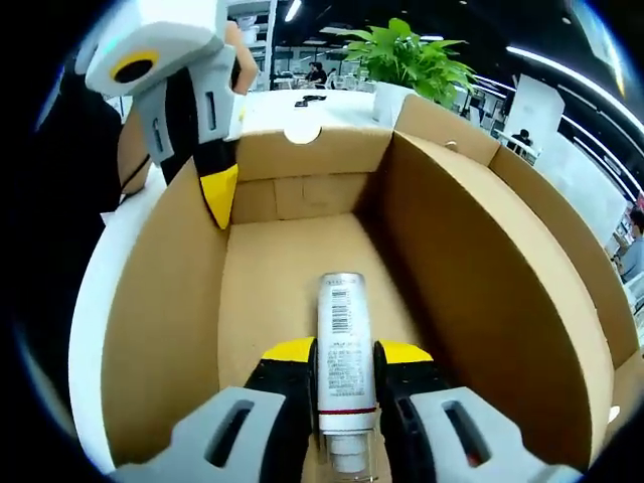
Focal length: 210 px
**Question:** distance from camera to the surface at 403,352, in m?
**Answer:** 0.09 meters

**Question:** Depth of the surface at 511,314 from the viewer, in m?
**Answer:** 0.08 meters

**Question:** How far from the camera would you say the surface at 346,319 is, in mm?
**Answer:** 109 millimeters

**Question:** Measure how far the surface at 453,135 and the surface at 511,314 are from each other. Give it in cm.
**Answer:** 18 centimeters

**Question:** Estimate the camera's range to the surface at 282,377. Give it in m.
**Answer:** 0.07 meters

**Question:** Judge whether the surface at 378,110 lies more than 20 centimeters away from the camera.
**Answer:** Yes

